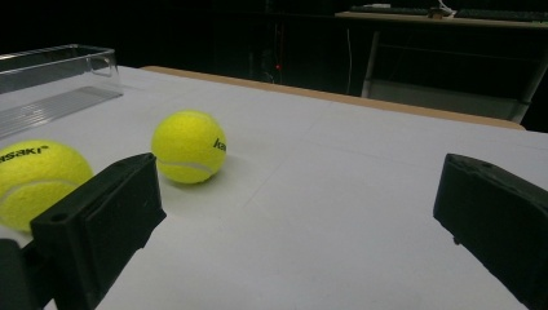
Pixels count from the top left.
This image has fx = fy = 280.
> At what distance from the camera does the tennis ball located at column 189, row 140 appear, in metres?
It's about 0.225 m away.
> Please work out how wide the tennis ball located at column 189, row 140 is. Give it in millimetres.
I'd put it at 61 mm.
